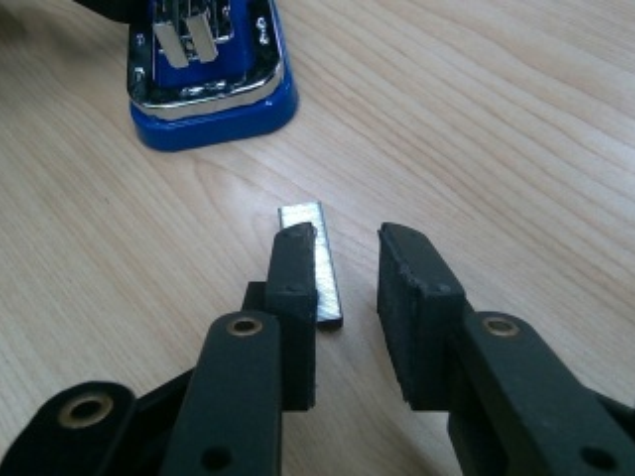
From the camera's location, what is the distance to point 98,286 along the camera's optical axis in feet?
0.419

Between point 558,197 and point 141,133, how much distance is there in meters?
0.137

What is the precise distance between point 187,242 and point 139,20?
9.0 cm

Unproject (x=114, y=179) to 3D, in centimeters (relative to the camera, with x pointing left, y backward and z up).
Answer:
(6.9, -14.5, 2.0)

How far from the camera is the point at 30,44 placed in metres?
0.180

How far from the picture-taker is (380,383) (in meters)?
0.110

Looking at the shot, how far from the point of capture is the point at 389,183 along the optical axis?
0.453 ft

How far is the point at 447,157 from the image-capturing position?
14.1 centimetres

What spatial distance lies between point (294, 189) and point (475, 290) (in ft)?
0.205

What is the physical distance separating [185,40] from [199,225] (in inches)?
2.16

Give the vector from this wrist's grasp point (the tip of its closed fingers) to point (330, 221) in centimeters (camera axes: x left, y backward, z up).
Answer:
(0.4, -2.1, 1.2)

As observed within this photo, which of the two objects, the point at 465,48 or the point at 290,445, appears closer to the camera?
the point at 290,445

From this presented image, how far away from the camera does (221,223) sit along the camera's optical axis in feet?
0.443

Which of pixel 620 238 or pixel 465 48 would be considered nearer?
pixel 620 238

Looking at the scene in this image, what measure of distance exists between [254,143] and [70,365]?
8.8cm

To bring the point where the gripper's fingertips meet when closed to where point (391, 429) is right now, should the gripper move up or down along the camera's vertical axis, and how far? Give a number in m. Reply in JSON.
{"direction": "down", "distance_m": 0.040}

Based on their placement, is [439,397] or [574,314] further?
[574,314]

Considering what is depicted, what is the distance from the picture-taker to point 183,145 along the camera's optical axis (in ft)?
0.484

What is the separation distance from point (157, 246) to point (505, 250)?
0.341ft

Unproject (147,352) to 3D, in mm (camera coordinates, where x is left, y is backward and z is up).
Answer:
(47, -118, -31)

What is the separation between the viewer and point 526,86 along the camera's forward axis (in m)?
0.153

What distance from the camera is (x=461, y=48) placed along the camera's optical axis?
0.164 meters

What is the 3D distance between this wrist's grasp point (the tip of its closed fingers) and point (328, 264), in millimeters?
9

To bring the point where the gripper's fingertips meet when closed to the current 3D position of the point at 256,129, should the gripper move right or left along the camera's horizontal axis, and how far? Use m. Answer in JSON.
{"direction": "left", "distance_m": 0.028}

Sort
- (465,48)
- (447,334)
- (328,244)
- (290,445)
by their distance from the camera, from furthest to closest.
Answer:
(465,48) > (328,244) > (290,445) > (447,334)

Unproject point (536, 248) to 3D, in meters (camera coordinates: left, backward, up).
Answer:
(-0.063, -0.125, -0.003)

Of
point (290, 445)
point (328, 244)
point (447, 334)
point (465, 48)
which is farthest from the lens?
point (465, 48)
